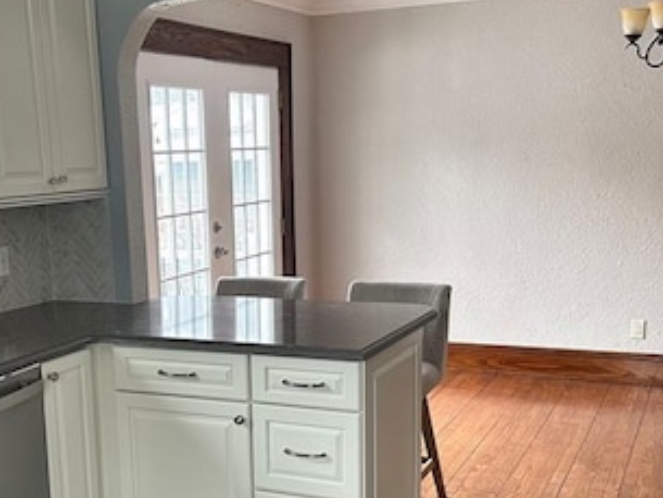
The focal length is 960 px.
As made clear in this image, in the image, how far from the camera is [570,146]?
237 inches

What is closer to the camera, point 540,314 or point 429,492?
point 429,492

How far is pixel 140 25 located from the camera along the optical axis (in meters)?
3.67

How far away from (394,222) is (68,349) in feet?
12.3

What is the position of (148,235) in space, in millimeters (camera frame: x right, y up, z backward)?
(-888, 64, -4617)

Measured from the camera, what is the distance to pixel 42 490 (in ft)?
9.28

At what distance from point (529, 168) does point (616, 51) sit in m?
0.80

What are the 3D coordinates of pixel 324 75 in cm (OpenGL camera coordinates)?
(-6, 114, -652)

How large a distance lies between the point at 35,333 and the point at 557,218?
3.82 metres

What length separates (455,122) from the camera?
625 centimetres

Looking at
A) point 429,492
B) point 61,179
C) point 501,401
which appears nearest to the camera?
point 61,179

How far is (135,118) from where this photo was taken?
380 centimetres

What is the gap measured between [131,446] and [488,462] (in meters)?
2.02

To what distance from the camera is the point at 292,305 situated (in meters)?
3.48

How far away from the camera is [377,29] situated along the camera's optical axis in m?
6.37

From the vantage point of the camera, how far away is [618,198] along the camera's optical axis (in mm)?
5953

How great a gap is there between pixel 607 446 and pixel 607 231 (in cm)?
167

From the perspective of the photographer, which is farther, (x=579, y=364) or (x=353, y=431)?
(x=579, y=364)

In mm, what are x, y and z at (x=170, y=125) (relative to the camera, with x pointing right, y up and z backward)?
(-810, 618, -4830)

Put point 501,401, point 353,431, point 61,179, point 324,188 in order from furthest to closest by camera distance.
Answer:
point 324,188, point 501,401, point 61,179, point 353,431

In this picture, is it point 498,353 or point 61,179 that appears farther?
point 498,353

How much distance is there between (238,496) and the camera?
2970mm

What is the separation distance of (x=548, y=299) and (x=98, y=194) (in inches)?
134
